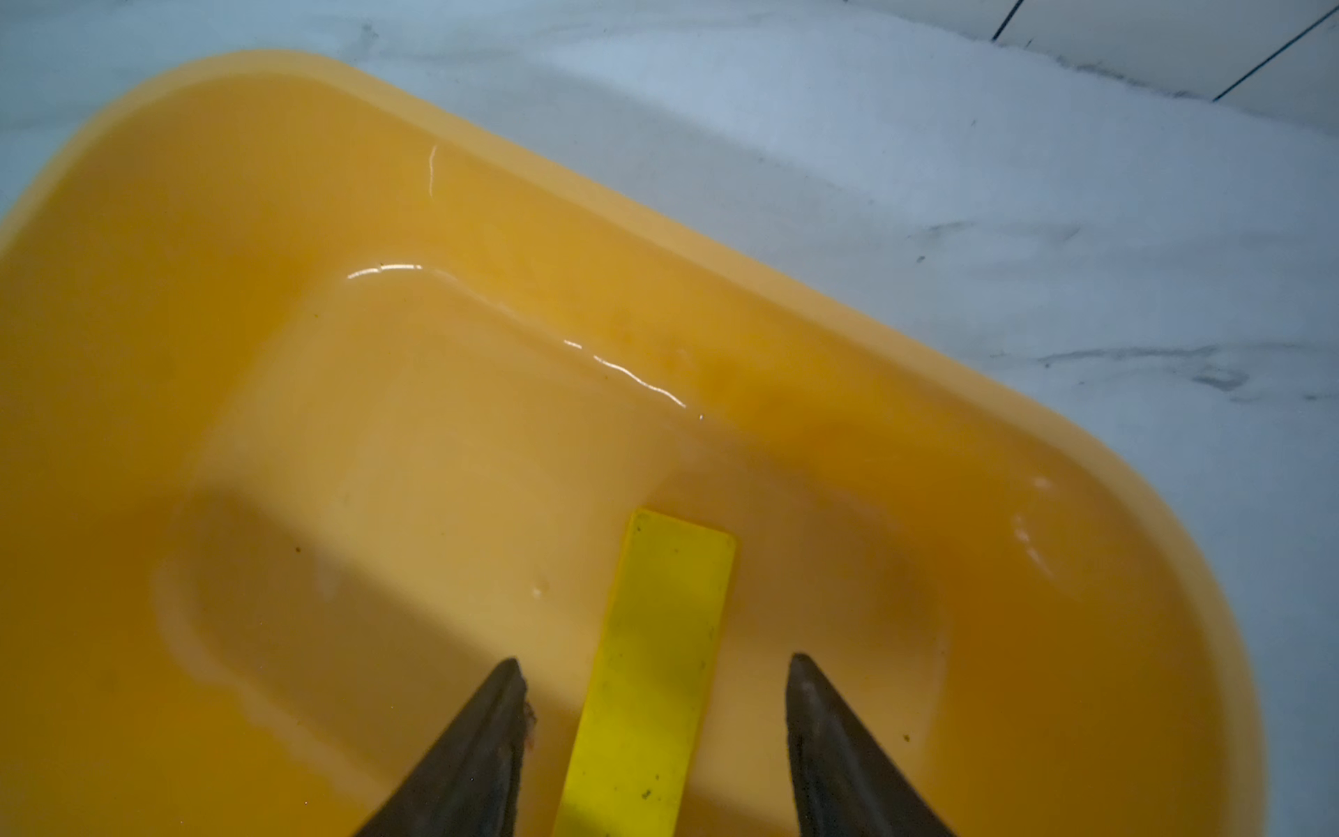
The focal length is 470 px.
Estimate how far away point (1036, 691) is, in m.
0.10
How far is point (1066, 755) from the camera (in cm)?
9.2
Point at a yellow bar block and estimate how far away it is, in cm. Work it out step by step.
Location: (648, 690)
Endpoints: (592, 671), (707, 699)
Apparent size = √((707 − 592)² + (699 − 671)²) = 118 px
Physical size ≈ 3.1 cm
Depth = focal length × physical size / apparent size = 470 × 3.1 / 118 = 12.3 cm
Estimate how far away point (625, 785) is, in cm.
11.9
